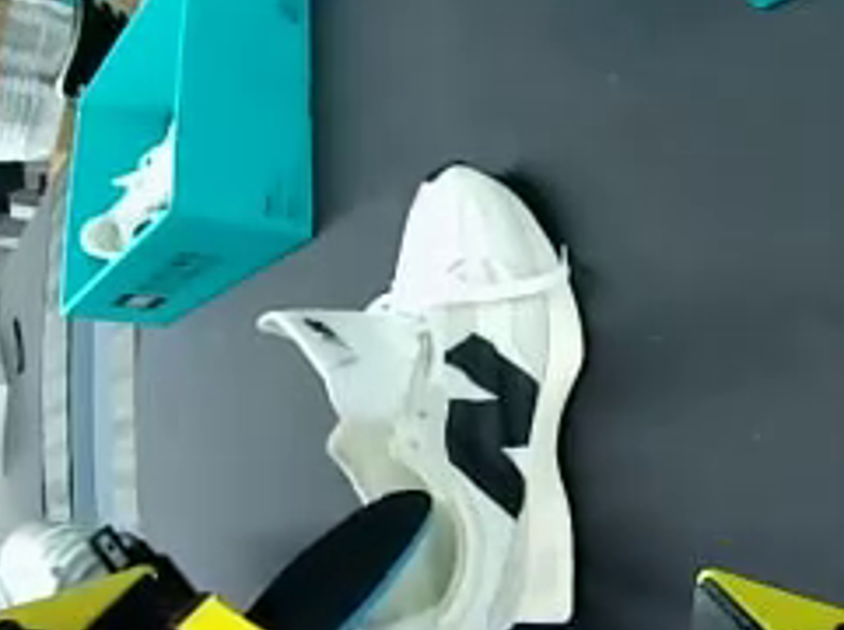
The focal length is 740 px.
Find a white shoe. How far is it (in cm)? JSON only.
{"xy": [446, 379], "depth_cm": 38.8}
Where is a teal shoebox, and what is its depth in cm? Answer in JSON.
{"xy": [208, 68], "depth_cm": 60.3}
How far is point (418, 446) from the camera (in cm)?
36.7
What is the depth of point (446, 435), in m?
0.378
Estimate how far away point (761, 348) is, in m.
0.337
